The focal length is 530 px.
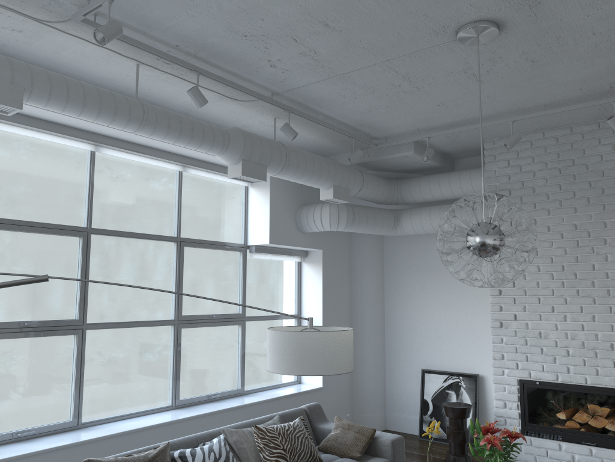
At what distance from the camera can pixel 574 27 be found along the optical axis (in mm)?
3192

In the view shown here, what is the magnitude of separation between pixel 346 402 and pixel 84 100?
4.67m

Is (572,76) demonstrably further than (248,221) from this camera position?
No

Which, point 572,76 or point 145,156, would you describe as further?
point 145,156

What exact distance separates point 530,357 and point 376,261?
2234 millimetres

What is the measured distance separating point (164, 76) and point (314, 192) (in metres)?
2.67

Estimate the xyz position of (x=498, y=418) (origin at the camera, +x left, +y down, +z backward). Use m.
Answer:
(-1.84, 1.81, -5.15)

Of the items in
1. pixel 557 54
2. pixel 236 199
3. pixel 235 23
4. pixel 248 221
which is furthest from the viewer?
pixel 236 199

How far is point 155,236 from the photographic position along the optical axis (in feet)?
15.8

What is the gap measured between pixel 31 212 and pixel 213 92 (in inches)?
699

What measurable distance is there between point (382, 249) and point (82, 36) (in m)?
4.42

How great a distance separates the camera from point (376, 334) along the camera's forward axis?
6.59 m

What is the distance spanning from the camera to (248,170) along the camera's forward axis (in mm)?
4386

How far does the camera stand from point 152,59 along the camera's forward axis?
3643 millimetres

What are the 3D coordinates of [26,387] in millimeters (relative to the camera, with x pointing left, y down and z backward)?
(9508, 5287, -17998)

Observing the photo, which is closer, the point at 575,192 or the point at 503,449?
the point at 503,449

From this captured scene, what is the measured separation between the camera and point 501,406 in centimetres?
514

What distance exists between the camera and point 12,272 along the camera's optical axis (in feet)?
59.7

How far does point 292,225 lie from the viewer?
5.88 metres

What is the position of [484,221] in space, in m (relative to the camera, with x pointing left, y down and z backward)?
(-0.94, -0.05, -2.84)

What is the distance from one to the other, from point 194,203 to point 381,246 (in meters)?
20.0

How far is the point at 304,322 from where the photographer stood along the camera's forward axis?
20.8ft

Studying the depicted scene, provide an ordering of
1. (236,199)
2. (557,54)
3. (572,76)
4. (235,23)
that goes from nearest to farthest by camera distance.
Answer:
1. (235,23)
2. (557,54)
3. (572,76)
4. (236,199)
